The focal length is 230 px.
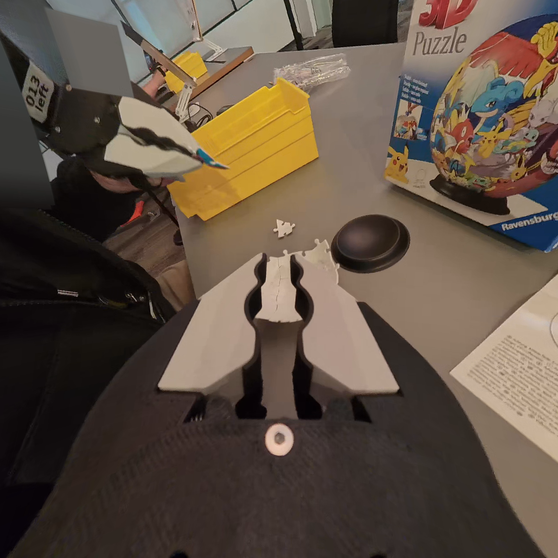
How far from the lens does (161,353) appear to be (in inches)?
2.84

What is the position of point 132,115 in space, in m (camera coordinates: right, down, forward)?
(-0.137, -0.153, 0.219)

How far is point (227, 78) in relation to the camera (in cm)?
134.1

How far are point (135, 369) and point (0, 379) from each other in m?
0.198

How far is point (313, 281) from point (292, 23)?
6.587ft

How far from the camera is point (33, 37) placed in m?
2.208

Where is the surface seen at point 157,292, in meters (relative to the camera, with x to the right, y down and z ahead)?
(-0.196, 0.021, 0.378)

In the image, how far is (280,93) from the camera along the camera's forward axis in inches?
20.37

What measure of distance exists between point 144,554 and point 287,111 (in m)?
0.459

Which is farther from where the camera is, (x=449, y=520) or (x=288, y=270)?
(x=288, y=270)

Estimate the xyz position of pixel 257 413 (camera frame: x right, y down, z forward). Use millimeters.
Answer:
(-22, 132, 229)

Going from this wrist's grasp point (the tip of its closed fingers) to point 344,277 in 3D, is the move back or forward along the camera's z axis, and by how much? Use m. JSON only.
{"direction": "forward", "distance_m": 0.125}

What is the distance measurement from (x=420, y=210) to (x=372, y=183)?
0.091 meters

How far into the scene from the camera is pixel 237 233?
0.421 m

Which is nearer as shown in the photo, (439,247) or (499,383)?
(499,383)

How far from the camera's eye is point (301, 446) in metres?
0.049

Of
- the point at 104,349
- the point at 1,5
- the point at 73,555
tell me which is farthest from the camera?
the point at 1,5

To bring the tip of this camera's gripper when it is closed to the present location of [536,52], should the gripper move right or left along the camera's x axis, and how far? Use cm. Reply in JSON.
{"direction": "right", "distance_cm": 17.3}

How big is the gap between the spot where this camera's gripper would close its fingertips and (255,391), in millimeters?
162

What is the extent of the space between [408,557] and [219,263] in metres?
0.381

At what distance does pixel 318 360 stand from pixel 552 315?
226 millimetres

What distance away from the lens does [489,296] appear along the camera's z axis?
20.6 cm

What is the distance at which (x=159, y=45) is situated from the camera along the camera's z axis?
3612 millimetres

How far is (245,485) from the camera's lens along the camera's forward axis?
1.70 inches

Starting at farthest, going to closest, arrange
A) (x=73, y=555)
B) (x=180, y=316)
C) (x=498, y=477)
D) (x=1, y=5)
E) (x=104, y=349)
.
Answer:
(x=1, y=5), (x=104, y=349), (x=498, y=477), (x=180, y=316), (x=73, y=555)

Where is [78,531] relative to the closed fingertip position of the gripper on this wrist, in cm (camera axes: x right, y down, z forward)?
(-3.3, 5.6, -11.4)
